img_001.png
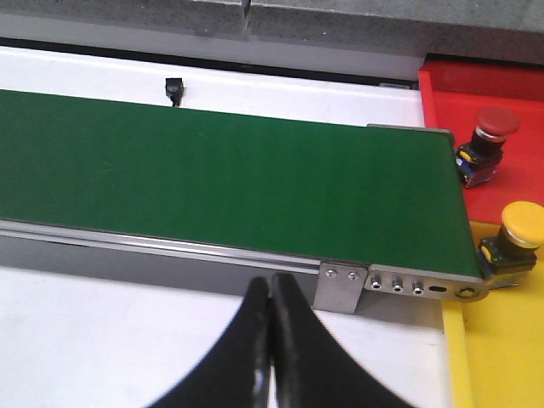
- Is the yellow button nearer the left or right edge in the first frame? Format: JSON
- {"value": "right"}
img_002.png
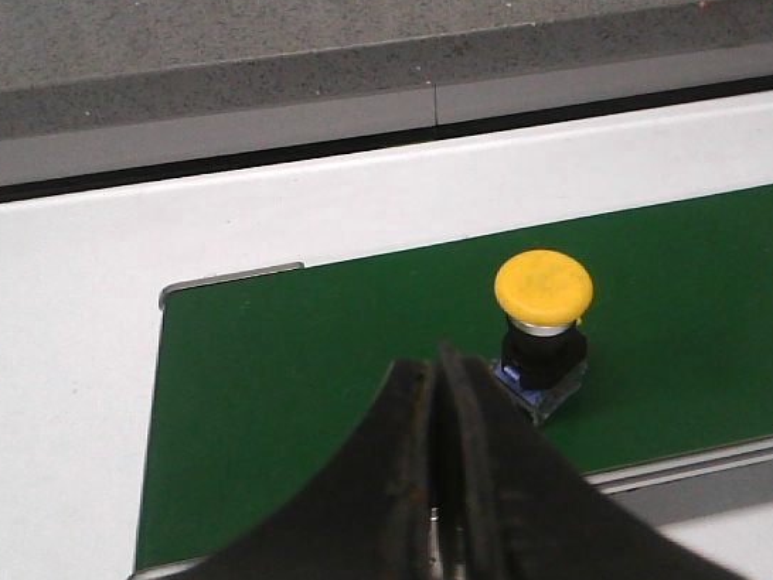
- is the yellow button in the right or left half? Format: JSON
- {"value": "right"}
